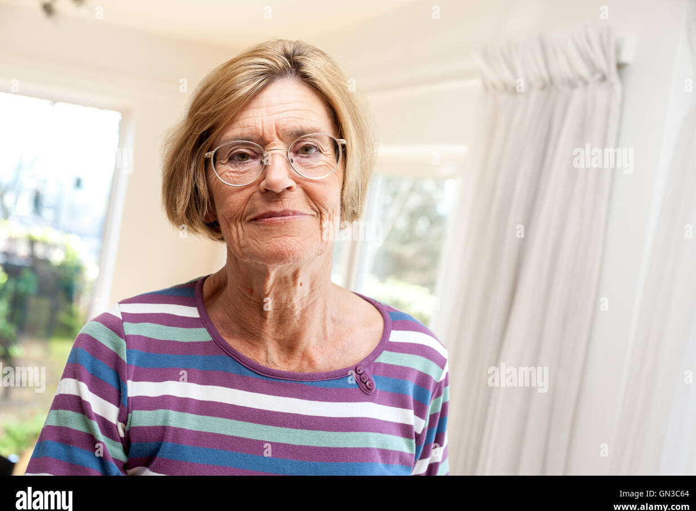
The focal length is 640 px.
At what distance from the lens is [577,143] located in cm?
200

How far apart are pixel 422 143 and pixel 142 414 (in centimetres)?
230

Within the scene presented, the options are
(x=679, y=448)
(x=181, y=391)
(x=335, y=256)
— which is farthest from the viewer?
(x=335, y=256)

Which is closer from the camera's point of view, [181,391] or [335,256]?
[181,391]

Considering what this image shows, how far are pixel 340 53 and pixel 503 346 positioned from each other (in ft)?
7.61

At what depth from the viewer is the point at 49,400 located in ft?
15.0

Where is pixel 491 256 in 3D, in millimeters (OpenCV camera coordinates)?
(501, 2, 2227)

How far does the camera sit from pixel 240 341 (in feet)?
3.21

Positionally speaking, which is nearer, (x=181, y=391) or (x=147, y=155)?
(x=181, y=391)

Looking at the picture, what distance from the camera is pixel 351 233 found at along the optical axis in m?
3.48

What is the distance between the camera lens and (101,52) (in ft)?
13.8

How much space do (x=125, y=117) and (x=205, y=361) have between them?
12.9 feet

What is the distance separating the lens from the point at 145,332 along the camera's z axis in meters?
0.92

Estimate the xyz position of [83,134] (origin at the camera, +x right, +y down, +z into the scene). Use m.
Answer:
(-1.80, -0.82, 4.36)

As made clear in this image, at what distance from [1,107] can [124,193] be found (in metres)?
0.92

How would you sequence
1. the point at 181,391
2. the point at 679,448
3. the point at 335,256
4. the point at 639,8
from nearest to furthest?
the point at 181,391, the point at 679,448, the point at 639,8, the point at 335,256

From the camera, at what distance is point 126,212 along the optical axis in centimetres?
440

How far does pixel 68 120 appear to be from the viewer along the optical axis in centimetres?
431

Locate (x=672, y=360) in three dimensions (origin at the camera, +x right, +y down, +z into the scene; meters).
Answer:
(0.85, 0.28, 1.66)

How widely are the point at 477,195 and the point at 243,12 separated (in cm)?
212

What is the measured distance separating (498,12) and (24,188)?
327 cm

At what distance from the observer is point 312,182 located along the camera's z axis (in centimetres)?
98

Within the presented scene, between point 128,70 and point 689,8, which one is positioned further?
point 128,70
